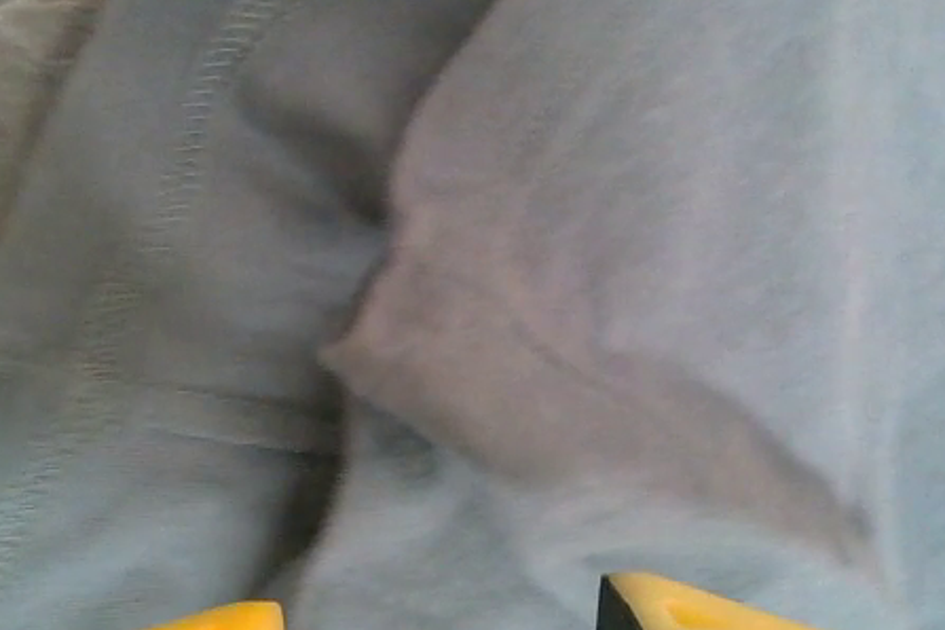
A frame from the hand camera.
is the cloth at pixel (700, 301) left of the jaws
No.
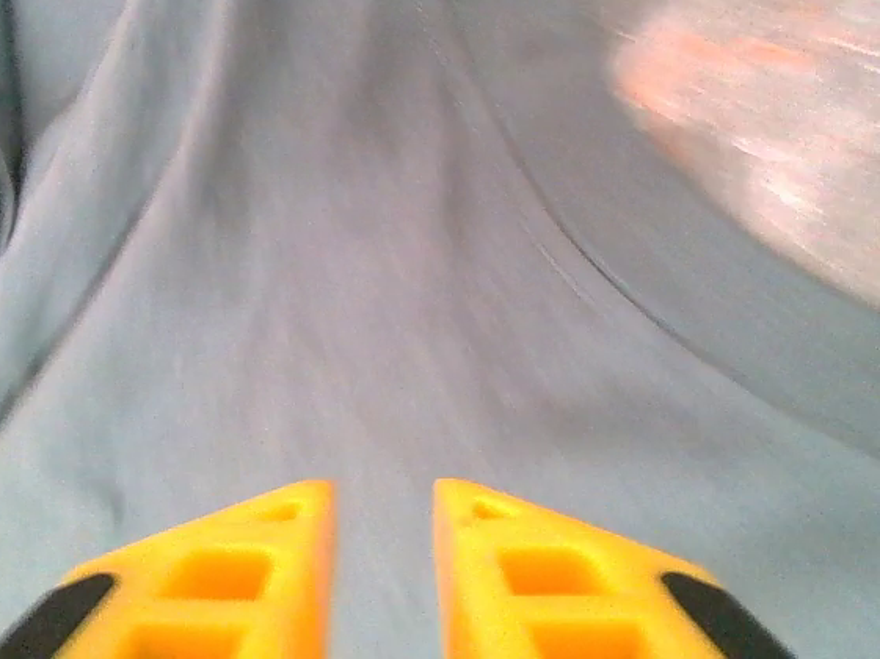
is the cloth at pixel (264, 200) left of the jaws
Yes.
